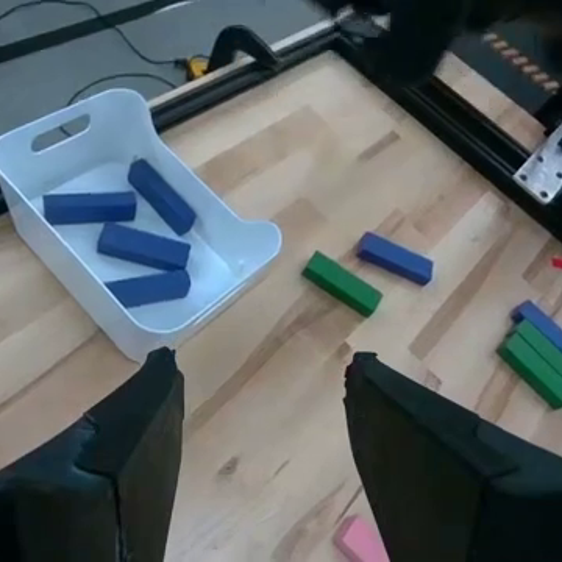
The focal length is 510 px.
Operator: In a left-right flipped copy of this picture, which side would the green block at column 325, row 272 be on relative to the blue block at column 172, row 208, left or right?
Robot: Left.
Operator: Would panning the wrist camera slightly left bring the white bin at column 81, row 166 nearer the image centre?
Robot: Yes.
Operator: From the viewpoint of someone standing in front of the camera but facing away from the lens, on which side, left or right, does the blue block at column 172, row 208 sit relative to the green block at column 325, row 272?
Robot: Left.
